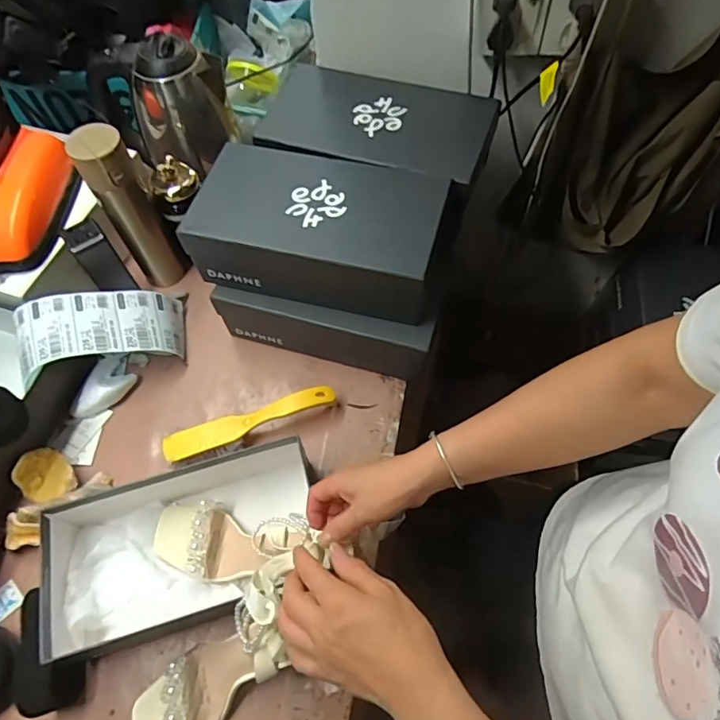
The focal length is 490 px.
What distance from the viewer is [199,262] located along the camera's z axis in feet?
2.090

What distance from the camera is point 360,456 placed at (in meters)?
0.648

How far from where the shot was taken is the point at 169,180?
705mm

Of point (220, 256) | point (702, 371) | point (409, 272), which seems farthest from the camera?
point (220, 256)

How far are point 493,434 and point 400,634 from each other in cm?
18.2

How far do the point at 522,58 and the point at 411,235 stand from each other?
31.7 cm

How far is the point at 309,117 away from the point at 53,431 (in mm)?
534

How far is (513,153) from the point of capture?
0.756m

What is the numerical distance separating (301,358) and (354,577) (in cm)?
39.5

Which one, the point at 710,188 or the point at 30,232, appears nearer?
the point at 30,232

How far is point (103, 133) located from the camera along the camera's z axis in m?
0.600

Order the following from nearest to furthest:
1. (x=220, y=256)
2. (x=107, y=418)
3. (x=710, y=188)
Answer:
1. (x=220, y=256)
2. (x=107, y=418)
3. (x=710, y=188)

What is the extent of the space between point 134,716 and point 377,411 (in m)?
0.438

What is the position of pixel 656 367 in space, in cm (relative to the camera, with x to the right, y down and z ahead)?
(22.2, 0.8, 37.1)

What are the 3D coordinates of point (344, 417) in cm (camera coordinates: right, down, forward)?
(-2.1, 8.2, 66.7)

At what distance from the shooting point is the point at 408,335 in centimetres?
61.9

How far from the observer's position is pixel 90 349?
632 millimetres

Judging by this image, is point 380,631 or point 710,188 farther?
point 710,188

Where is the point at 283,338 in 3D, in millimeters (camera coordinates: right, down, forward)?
(-108, -26, 700)

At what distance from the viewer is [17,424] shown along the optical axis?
0.566 meters

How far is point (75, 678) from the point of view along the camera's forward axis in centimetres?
51.5

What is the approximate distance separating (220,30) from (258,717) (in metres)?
1.169

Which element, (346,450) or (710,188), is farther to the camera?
(710,188)
